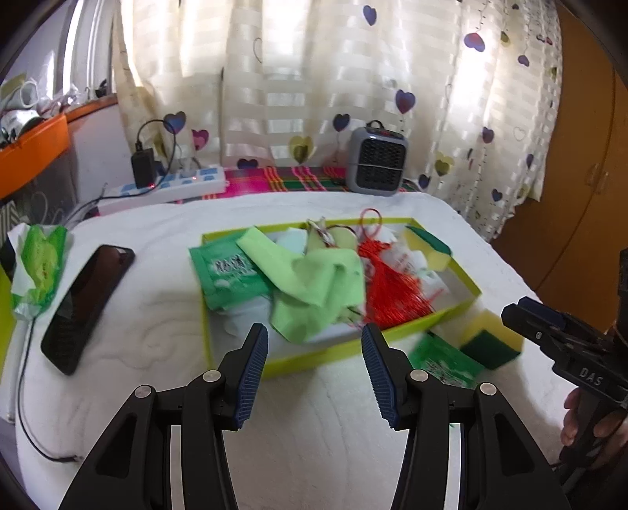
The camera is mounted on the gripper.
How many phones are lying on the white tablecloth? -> One.
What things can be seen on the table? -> A phone, a power strip, a small grey appliance, green packets, sponges, and a shallow box holding a light green cloth and red netting.
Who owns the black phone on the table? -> Can't tell from the photo.
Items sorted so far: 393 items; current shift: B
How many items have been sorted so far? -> 393 items.
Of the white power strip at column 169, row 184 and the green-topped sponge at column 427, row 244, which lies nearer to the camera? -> green-topped sponge
